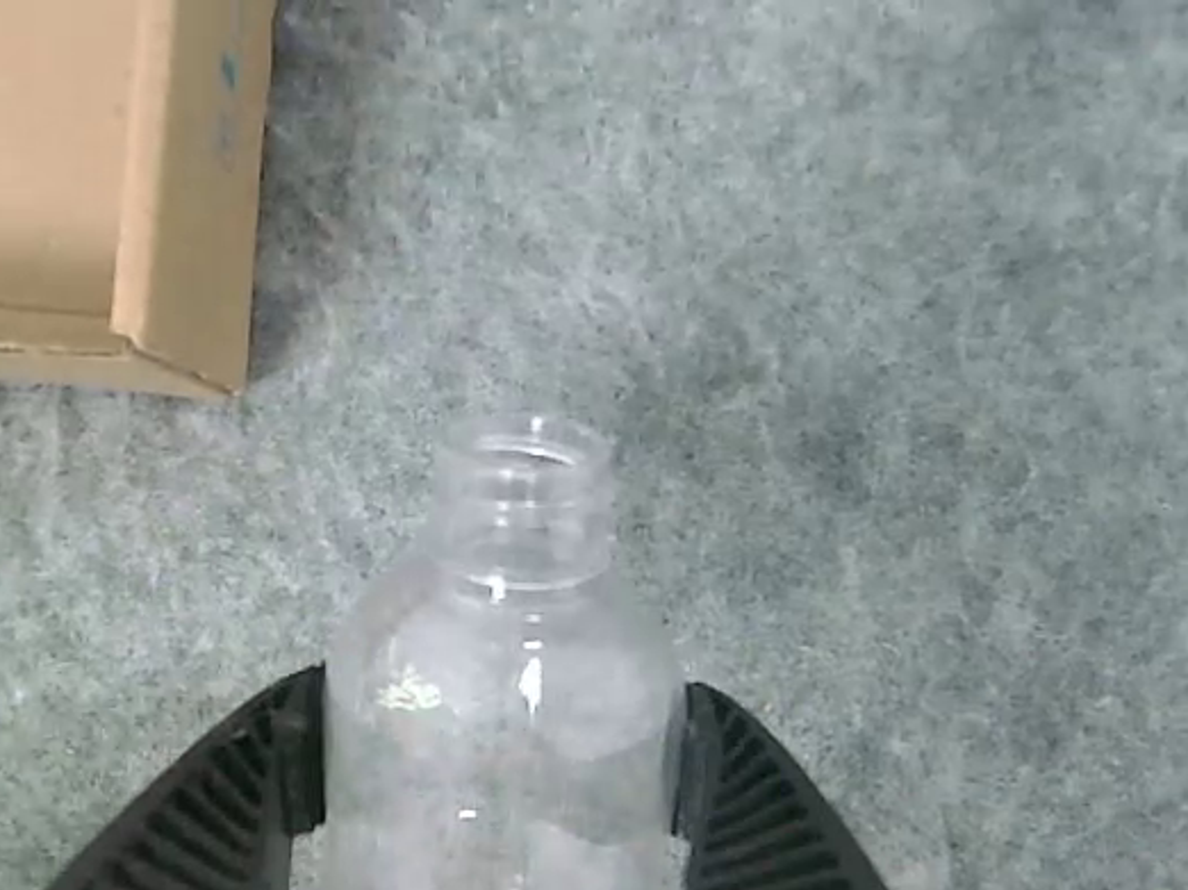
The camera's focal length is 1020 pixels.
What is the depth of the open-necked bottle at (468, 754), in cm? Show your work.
Actual span ≈ 4.5 cm
Edge pixels: (325, 753), (678, 757)
Apparent span = sqrt((678 - 325)^2 + (757 - 753)^2) = 353 px
Depth = focal length * actual span / apparent span = 1020 * 4.5 / 353 = 13.0 cm
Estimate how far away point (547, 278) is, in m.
0.191
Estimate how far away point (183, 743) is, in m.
0.196
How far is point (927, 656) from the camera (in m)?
0.194
